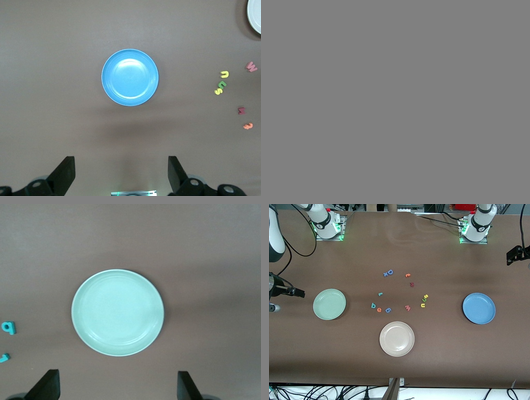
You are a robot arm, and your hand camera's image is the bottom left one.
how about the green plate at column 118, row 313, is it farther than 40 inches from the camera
No

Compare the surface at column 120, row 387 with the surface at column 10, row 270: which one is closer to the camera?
surface at column 10, row 270

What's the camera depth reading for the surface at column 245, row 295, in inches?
17.3

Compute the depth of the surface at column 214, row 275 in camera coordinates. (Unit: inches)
16.9

